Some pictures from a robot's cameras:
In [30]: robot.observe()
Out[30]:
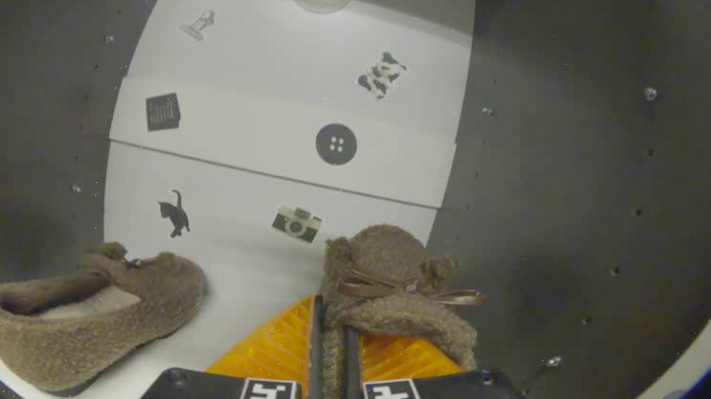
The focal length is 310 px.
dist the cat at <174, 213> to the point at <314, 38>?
9.5 inches

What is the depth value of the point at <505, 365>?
6.0 inches

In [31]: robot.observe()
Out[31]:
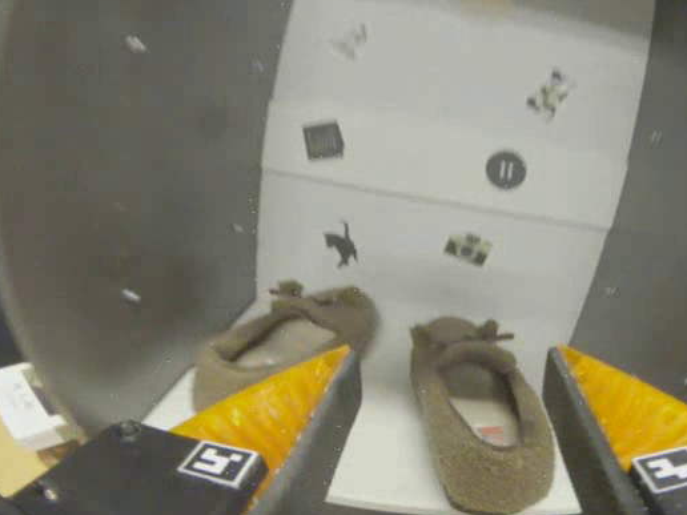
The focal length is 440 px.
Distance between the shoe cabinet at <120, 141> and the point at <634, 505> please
10.8 inches

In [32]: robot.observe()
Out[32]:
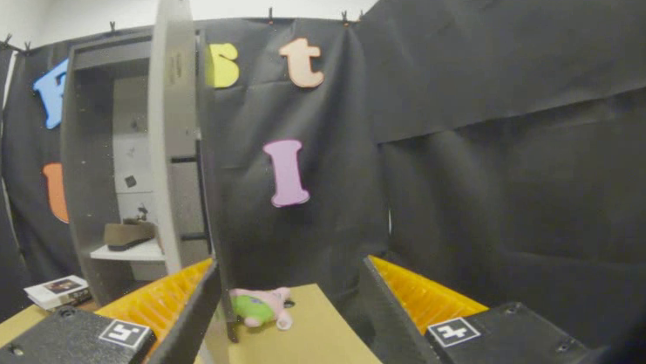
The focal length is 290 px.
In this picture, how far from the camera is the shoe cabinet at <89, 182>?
23.6 inches

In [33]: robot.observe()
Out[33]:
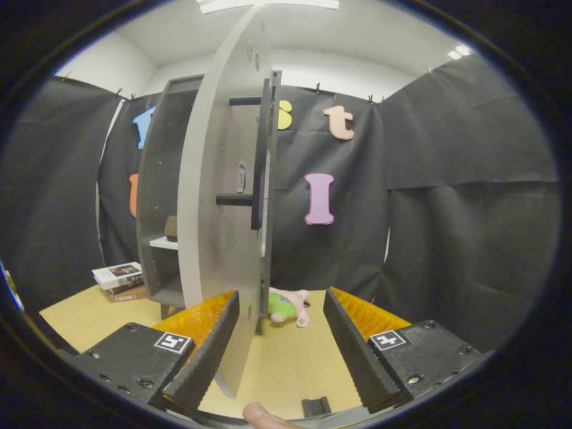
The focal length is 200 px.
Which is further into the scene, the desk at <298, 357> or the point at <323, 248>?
The point at <323, 248>

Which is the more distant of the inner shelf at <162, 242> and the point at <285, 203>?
The point at <285, 203>

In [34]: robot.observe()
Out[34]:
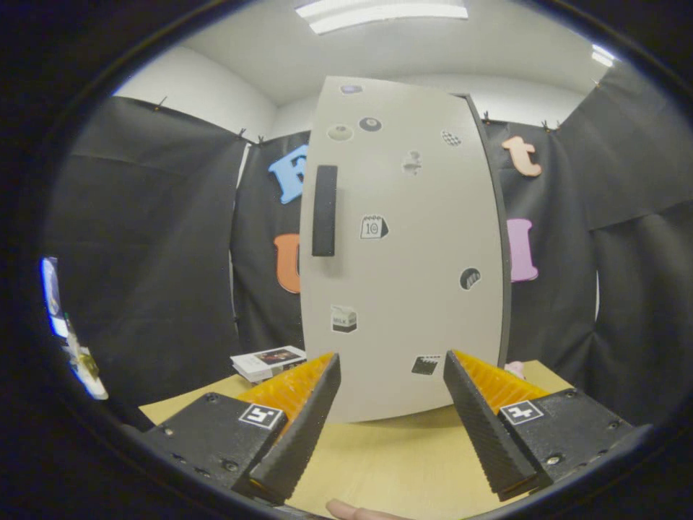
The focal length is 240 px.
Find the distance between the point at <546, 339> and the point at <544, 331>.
2.2 inches

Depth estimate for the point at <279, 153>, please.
46.9 inches

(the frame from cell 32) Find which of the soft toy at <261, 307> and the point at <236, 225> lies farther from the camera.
The point at <236, 225>

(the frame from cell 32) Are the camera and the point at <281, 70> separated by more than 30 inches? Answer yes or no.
Yes

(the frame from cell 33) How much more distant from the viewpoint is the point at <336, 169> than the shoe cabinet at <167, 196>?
17.9 inches

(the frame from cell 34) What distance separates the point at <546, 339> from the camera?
28.9 inches

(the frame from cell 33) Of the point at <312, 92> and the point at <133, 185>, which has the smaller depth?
The point at <133, 185>

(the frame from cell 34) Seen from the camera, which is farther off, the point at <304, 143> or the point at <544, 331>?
The point at <304, 143>

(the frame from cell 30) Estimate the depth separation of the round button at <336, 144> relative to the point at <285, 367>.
7.7 inches

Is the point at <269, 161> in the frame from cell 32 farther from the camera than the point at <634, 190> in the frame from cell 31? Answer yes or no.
Yes

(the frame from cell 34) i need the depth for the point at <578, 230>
27.8 inches

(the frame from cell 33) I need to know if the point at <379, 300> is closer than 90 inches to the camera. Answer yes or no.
Yes

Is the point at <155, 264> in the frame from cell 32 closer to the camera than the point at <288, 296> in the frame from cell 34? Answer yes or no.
Yes

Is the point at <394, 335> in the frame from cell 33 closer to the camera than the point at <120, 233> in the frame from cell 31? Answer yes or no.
Yes

